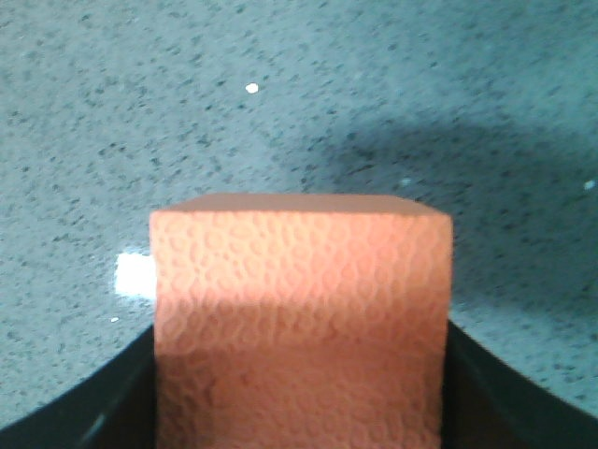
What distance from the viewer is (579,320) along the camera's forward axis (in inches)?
7.59

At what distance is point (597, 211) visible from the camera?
0.621ft

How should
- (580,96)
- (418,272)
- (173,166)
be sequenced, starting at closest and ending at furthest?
(418,272) → (580,96) → (173,166)

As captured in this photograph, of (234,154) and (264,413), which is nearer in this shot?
(264,413)

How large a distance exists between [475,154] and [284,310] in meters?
0.138

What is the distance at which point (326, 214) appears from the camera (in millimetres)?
90

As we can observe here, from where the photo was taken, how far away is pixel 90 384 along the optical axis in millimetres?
79

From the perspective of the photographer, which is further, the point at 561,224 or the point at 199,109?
the point at 199,109

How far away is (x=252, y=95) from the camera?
210 millimetres

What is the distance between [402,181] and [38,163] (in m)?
0.176

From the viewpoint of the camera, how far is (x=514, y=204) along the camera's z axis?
19.4 centimetres

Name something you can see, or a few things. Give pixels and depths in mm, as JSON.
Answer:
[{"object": "cube", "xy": [299, 318], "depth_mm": 91}]

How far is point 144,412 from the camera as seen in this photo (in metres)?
0.070

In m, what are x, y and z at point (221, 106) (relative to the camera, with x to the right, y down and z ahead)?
(-0.034, -0.050, 0.213)

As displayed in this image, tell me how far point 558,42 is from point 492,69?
0.027 m

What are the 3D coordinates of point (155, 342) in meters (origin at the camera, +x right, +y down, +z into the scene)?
(-0.028, 0.026, 0.092)

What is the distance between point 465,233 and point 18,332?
225mm

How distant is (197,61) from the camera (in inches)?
8.40
